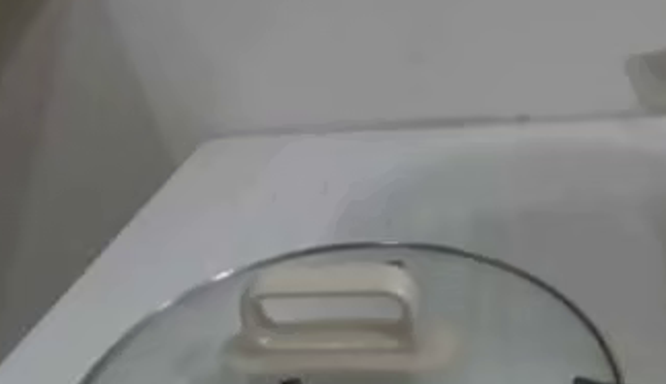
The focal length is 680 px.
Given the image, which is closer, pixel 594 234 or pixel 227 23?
pixel 594 234

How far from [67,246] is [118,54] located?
24.9 centimetres

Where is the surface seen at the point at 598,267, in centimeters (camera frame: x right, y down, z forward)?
(17.1, 4.8, 42.0)

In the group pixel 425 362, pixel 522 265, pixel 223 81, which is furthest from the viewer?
pixel 223 81

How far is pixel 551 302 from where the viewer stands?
1.271 ft

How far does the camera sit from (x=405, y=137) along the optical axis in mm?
673

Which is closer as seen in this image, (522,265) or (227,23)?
(522,265)

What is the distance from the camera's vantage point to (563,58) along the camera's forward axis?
643 mm

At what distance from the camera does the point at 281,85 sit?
0.706 metres

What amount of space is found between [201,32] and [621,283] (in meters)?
0.474

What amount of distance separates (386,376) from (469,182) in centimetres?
24.9

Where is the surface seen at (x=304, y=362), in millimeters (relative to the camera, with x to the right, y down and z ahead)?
(-14, 87, 346)

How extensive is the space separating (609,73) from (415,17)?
194 millimetres

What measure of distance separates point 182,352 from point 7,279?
558mm

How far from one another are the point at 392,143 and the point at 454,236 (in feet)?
0.646

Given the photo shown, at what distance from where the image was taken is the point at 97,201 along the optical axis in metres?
0.797

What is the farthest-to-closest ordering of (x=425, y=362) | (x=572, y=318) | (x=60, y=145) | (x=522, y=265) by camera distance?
(x=60, y=145), (x=522, y=265), (x=572, y=318), (x=425, y=362)

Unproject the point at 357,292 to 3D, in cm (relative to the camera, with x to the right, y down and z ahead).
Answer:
(1.3, 4.8, 32.6)

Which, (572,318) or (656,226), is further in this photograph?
(656,226)

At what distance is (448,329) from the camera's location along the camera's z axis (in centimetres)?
38.2

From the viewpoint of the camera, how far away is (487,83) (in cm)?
66.6

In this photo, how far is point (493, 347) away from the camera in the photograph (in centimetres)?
36.0

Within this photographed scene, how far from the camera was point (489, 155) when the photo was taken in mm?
605
